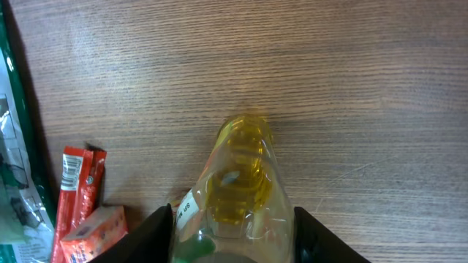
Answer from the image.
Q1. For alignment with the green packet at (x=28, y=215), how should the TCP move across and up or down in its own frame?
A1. 19.6 cm left / 9.7 cm down

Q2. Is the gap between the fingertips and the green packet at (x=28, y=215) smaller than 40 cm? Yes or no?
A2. Yes

